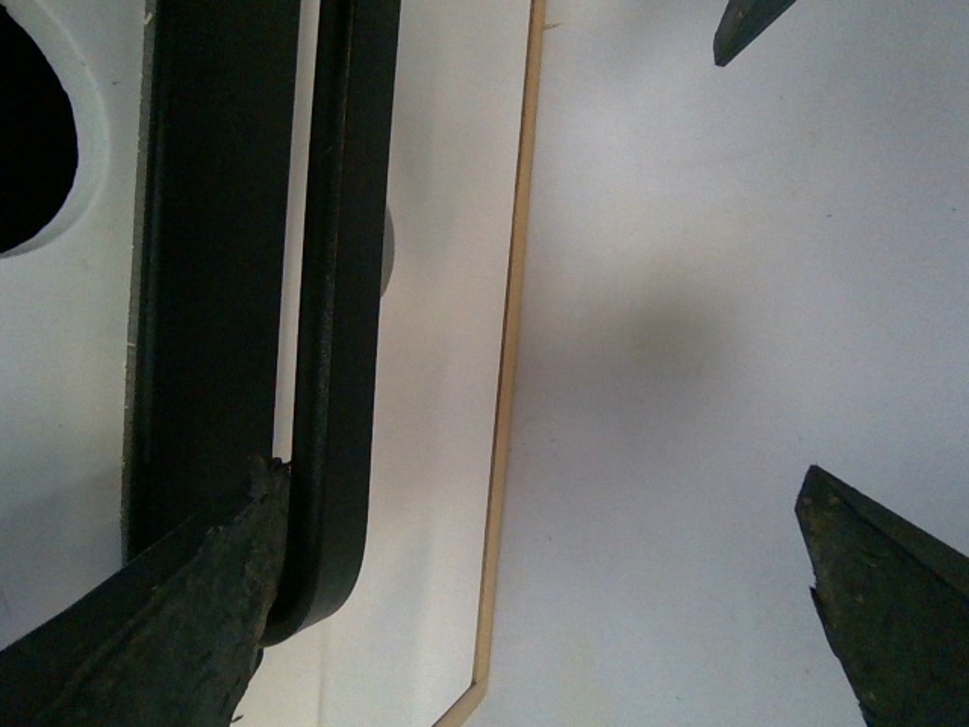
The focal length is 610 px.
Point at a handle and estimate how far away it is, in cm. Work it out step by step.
Location: (347, 302)
Opposite edges: (301, 320), (377, 327)
Size in the image = √((377 − 301)² + (327 − 320)²) = 76 px
True size ≈ 1.2 cm
Depth = focal length × true size / size in the image = 610 × 1.2 / 76 = 9.6 cm
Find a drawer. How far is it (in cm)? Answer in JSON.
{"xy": [77, 394], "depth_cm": 8.8}
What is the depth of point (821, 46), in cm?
20.2
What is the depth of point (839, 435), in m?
0.20
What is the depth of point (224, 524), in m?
0.08
